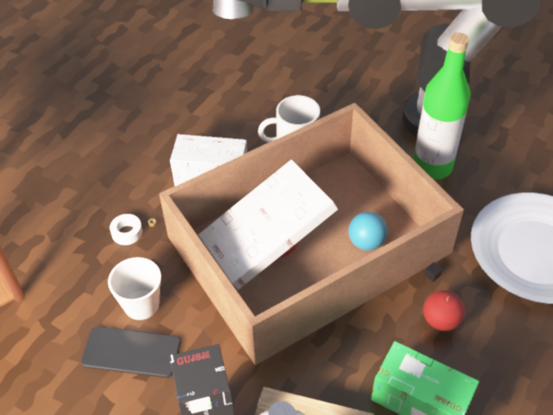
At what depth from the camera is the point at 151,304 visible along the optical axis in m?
1.23

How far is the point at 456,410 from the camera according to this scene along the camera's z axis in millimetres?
1069

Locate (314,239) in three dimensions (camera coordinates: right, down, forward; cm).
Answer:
(6.6, 5.6, 135.1)

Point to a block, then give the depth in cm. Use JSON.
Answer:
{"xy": [433, 271], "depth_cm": 128.2}

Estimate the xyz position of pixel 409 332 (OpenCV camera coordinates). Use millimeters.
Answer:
(214, 202, 1233)

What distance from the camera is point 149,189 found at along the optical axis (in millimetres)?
1434

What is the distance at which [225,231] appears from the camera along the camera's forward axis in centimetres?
129.1

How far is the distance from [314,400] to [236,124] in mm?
639

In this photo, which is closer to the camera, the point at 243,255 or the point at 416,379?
the point at 416,379

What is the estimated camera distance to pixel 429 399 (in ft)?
3.54

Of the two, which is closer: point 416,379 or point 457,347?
point 416,379

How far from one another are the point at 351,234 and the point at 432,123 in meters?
0.24

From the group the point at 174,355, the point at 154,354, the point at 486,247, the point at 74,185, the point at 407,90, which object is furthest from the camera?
the point at 407,90

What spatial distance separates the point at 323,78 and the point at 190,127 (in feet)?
1.01

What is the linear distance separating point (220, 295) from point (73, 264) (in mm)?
299

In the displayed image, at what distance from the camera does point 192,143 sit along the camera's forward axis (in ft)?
4.58

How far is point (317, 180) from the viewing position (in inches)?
56.61

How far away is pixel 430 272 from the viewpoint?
4.207 feet

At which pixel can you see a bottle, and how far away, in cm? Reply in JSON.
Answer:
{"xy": [444, 112], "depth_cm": 130.6}
